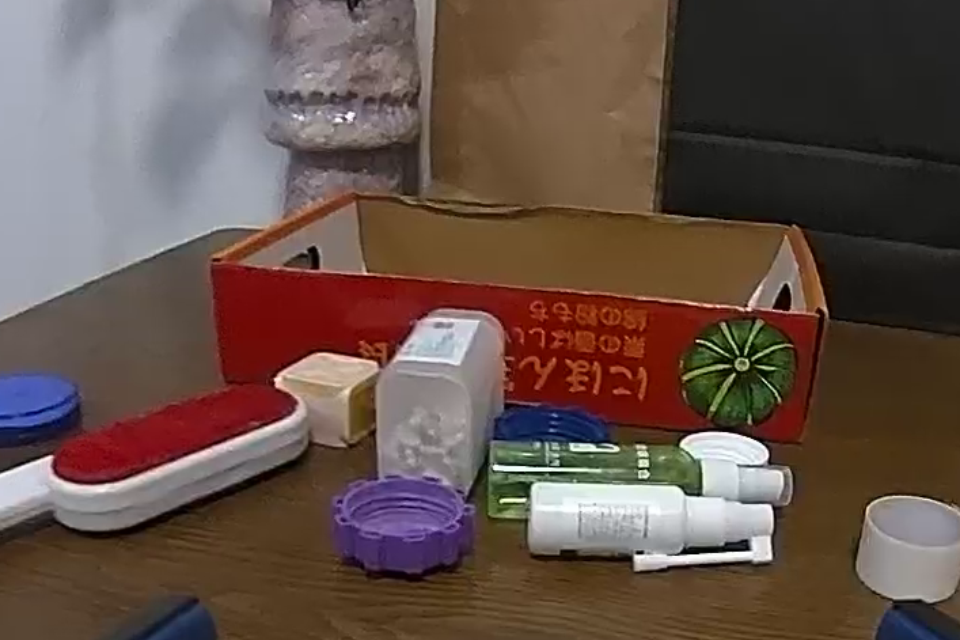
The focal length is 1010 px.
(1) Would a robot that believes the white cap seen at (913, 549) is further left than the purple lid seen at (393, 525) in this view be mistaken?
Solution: Yes.
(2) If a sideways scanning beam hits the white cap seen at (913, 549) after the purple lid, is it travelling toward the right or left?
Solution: Right.
